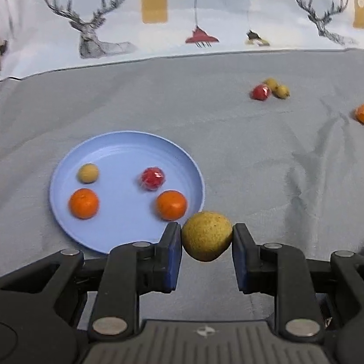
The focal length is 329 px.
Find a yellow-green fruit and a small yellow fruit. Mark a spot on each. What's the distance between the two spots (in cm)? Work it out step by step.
Yellow-green fruit: pixel (207, 235), depth: about 13.4 cm
Small yellow fruit: pixel (87, 172), depth: about 41.2 cm
Difference in the image plane: about 15.9 cm
Depth difference = 41.2 - 13.4 = 27.8 cm
Straight-line distance = sqrt(difference in the image plane^2 + depth difference^2) = sqrt(15.9^2 + 27.8^2) = 32.0 cm
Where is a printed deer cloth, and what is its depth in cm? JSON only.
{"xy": [217, 2], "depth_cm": 73.2}
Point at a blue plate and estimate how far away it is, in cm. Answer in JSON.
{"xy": [125, 232], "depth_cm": 37.9}
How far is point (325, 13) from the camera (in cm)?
82.7
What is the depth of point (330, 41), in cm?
81.6
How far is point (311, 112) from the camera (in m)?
0.599
